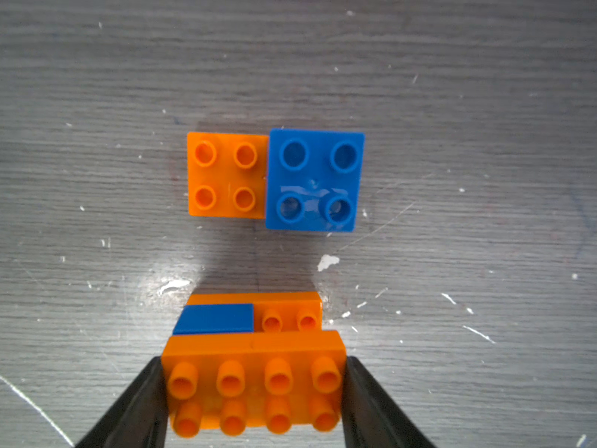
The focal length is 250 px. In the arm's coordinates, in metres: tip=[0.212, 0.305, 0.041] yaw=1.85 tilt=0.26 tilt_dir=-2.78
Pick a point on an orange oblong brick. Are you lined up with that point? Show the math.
Orange oblong brick: at (255, 345)
Going straight down, the gripper lands at: (263, 368)
Error right in the image ~ -0.003 m
Error up in the image ~ 0.014 m
Image right, in the arm's axes = (cos(yaw), sin(yaw)) = (cos(1.85), sin(1.85)) = (-0.276, 0.961)
Image up, in the arm's axes = (-sin(yaw), cos(yaw)) = (-0.961, -0.276)
Move = error right * image right + error up * image up = -0.003 * (-0.276, 0.961) + 0.014 * (-0.961, -0.276) = (-0.013, -0.007) m
Goal = tip + move = (0.212, 0.305) + (-0.013, -0.007) = (0.199, 0.298) m
Distance to move = sqrt((-0.013)**2 + (-0.007)**2) = 0.015 m
Lined up (within 0.02 m)? 0.015 < 0.02, so yes
